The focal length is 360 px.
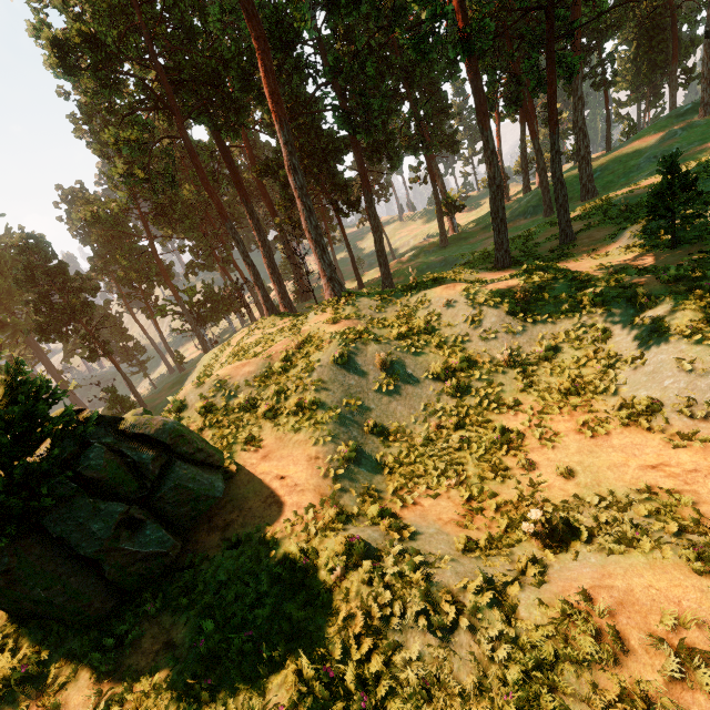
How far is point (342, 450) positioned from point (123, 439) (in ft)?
17.4

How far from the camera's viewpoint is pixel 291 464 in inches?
394

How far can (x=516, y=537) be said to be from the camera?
22.7 feet

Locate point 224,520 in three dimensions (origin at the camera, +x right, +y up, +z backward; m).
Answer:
(-3.28, -4.17, -8.93)

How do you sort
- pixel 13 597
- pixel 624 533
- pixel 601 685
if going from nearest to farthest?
pixel 601 685
pixel 624 533
pixel 13 597

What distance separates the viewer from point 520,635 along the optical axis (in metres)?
4.94

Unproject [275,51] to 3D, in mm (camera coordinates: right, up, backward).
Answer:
(-4835, 18496, -21641)

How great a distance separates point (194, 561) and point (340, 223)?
1467 inches

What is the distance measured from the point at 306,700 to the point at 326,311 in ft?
45.2

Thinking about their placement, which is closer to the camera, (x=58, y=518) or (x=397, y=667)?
(x=397, y=667)

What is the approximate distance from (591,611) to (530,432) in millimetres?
5395

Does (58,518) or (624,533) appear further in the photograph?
(58,518)

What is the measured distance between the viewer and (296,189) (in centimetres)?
1584

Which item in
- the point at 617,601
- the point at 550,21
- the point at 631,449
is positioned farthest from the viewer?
the point at 550,21

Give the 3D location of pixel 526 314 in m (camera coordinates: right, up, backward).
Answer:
(6.21, 1.47, -12.86)

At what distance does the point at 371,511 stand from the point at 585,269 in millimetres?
14921

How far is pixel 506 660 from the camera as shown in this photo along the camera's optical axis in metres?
4.84

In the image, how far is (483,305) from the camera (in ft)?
45.2

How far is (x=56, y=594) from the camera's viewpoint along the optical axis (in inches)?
258

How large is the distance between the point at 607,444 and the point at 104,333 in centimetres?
8691

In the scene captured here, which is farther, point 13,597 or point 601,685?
point 13,597

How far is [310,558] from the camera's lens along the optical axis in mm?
7070

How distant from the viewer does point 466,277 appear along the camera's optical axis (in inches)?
744
